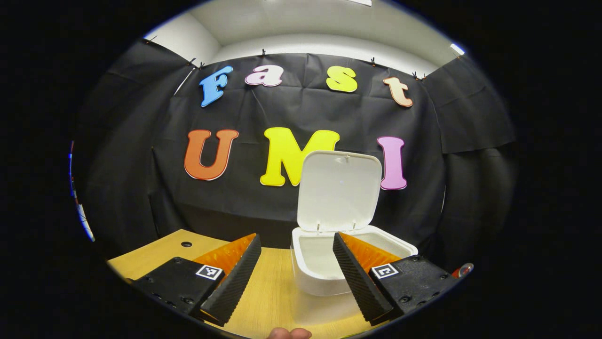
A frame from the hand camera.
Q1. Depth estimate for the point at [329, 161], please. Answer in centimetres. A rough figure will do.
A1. about 29 centimetres

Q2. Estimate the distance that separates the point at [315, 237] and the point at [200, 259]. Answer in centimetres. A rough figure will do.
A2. about 24 centimetres

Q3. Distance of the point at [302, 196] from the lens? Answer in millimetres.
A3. about 296 millimetres

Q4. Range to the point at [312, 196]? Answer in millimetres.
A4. about 297 millimetres

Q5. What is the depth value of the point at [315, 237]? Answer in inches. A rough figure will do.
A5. about 11 inches

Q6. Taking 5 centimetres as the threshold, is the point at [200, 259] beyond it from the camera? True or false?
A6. true

